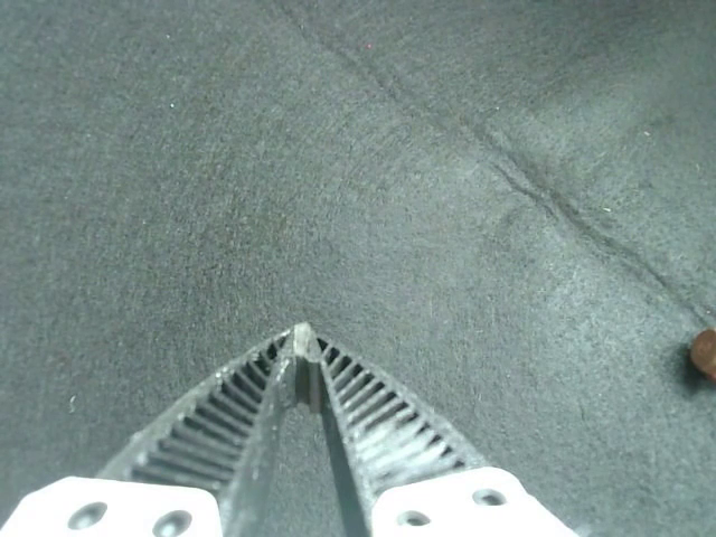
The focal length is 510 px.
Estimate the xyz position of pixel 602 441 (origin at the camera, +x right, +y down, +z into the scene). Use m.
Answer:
(0.079, 0.056, 0.159)

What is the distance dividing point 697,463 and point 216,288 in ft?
0.534

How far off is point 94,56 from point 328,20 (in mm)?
95

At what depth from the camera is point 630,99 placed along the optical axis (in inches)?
8.34

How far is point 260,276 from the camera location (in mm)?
171

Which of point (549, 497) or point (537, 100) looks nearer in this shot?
point (549, 497)

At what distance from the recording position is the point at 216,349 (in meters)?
0.161

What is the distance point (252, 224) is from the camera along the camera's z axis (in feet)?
0.585

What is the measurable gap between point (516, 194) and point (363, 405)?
123 mm

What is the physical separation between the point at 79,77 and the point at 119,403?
0.414ft

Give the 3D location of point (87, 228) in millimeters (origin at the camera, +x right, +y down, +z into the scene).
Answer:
(-88, -11, 173)

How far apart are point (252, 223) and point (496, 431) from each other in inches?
4.15

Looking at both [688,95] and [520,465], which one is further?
[688,95]

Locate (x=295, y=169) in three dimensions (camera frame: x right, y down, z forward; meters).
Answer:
(-0.019, -0.034, 0.188)

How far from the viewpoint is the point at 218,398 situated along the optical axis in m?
0.098

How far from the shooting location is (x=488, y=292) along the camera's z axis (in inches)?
6.90

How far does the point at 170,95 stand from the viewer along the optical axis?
0.196 metres

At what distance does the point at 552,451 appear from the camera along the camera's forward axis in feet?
0.515

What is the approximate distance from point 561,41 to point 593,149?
55 millimetres

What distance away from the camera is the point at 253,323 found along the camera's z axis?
0.541ft

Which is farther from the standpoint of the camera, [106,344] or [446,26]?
[446,26]
